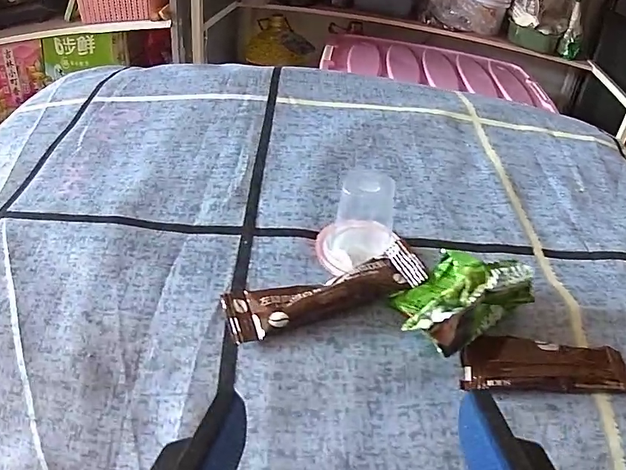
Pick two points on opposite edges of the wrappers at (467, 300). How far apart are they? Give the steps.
Physical span ≈ 3.9 cm
Opposite edges: (440, 259), (487, 330)
Span in the image = √((487 − 440)² + (330 − 259)²) = 85 px
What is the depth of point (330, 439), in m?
0.168
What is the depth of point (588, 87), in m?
1.125
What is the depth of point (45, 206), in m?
0.234
